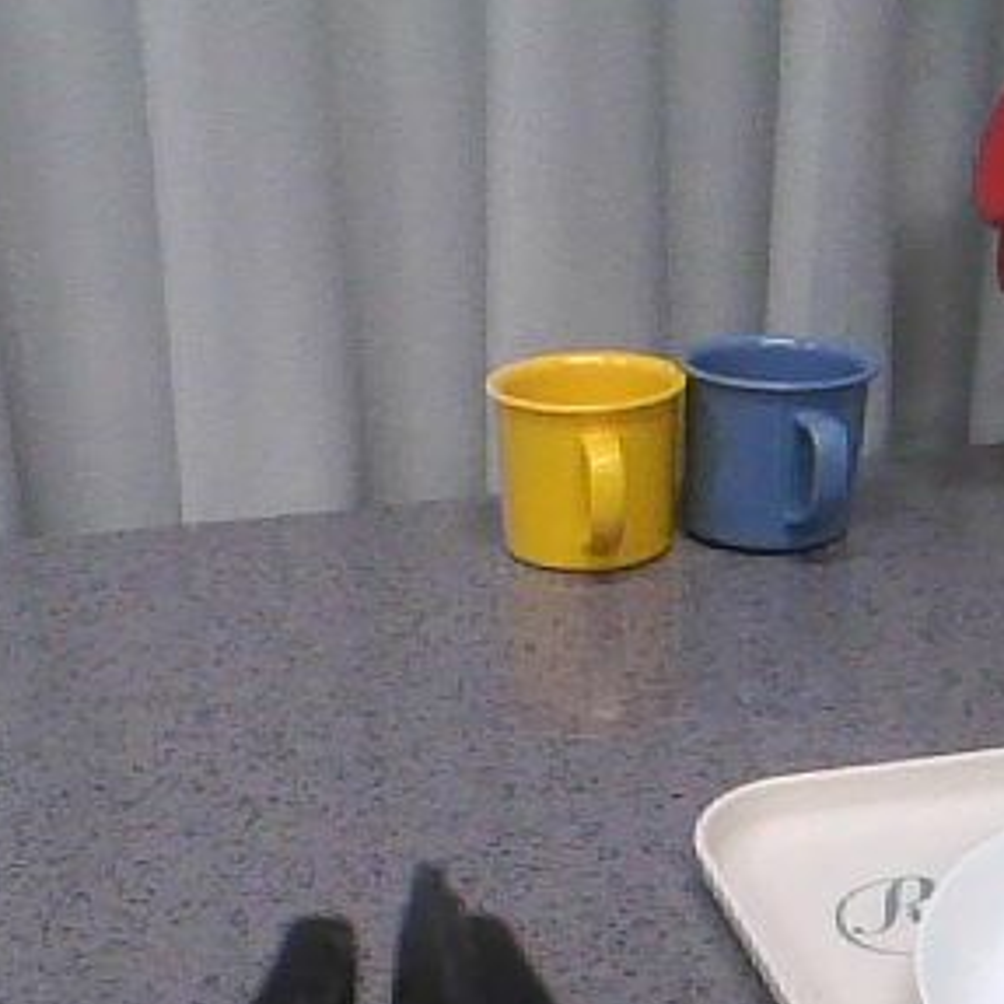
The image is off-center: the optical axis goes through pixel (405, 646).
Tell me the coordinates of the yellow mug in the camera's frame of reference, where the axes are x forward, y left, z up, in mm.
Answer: (625, -68, 83)
